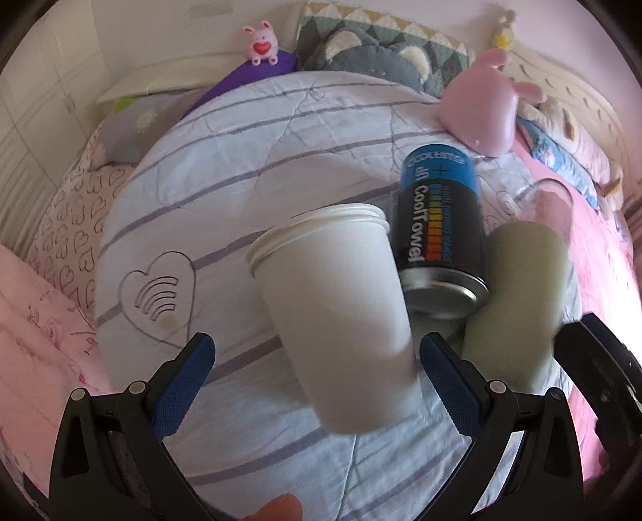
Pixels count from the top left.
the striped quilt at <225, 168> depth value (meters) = 0.188
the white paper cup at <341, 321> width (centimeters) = 5.6
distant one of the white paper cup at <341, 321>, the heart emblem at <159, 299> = heart emblem
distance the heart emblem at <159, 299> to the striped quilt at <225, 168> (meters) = 0.118
